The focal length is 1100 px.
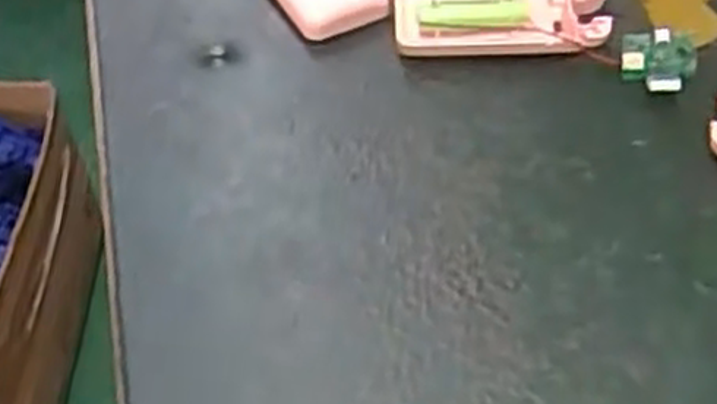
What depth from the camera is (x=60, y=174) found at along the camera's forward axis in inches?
43.85

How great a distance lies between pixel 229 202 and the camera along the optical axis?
44.9 centimetres

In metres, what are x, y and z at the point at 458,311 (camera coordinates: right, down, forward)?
(0.036, 0.040, 0.414)

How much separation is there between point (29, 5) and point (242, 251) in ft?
3.907

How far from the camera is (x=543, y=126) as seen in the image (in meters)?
0.468

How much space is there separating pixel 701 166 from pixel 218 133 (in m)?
0.199

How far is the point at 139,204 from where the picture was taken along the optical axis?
45.3 cm

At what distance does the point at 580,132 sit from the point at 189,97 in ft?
0.553

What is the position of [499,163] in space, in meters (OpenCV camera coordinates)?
(0.057, -0.016, 0.454)

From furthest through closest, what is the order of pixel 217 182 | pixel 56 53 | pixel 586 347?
pixel 56 53
pixel 217 182
pixel 586 347

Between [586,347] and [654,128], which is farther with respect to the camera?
[654,128]

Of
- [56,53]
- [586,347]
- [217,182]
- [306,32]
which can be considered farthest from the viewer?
[56,53]

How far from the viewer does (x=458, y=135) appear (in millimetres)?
465

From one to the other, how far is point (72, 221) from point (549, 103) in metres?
0.834

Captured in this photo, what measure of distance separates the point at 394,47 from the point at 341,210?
94mm

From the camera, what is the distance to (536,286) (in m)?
0.422

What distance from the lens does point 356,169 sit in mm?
456

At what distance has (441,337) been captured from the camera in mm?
407

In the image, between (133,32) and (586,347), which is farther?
(133,32)

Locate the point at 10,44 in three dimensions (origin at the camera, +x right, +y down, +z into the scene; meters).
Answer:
(-0.498, -0.225, 1.540)

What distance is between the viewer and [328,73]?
49.5cm

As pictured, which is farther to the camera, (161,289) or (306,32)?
(306,32)

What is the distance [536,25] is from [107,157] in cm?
20.1
